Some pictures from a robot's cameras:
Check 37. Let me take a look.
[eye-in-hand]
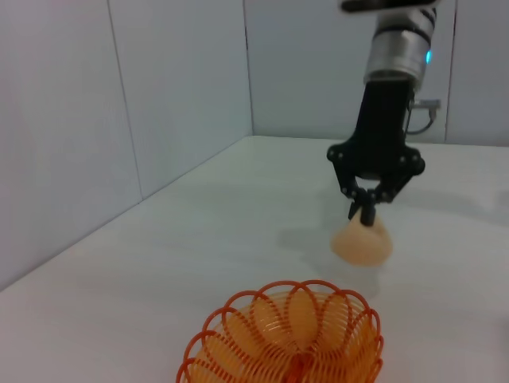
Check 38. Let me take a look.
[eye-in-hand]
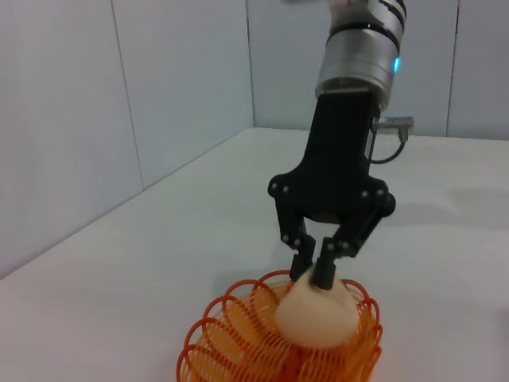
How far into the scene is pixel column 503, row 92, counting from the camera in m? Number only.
0.842
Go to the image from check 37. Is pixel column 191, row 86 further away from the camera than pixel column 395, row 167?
Yes.
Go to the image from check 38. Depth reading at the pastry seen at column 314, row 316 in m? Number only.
0.333
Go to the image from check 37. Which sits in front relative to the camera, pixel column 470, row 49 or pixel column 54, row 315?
pixel column 54, row 315
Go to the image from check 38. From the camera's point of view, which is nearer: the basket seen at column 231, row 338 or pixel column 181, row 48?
basket seen at column 231, row 338
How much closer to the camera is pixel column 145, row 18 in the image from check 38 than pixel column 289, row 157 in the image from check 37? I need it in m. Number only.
0.207
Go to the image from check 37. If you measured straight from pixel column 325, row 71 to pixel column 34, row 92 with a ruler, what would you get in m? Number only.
0.556
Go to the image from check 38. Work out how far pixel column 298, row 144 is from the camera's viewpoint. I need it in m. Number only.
0.922
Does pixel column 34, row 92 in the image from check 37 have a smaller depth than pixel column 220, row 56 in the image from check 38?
Yes.
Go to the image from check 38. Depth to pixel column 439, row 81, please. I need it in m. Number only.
0.870
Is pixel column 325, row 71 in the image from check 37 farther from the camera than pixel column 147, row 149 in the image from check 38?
Yes.
